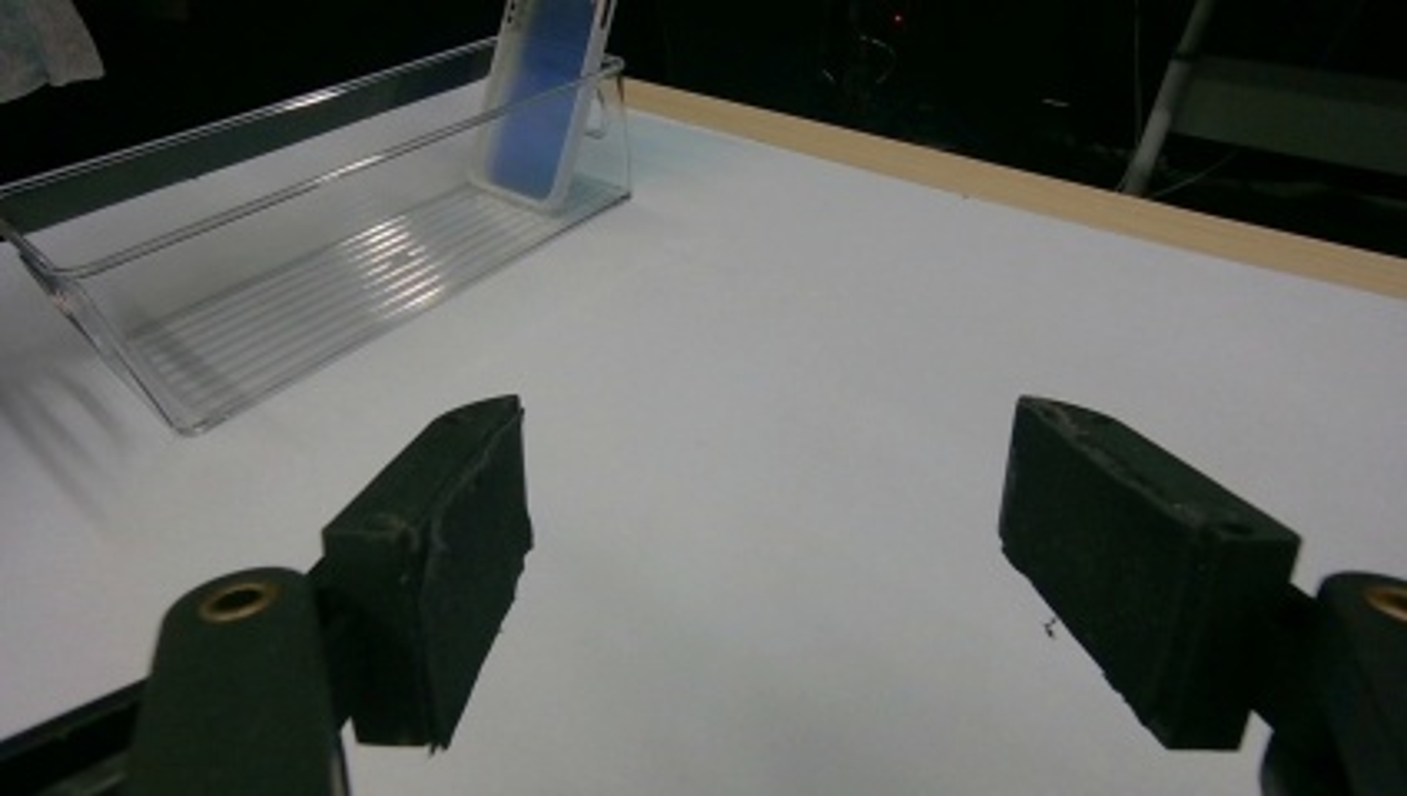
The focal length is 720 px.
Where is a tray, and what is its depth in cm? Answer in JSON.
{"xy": [237, 247], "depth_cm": 27.3}
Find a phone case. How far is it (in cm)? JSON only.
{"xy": [549, 117], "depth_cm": 36.3}
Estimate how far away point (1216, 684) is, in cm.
6.7
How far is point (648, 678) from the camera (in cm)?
19.2
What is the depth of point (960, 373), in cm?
28.2
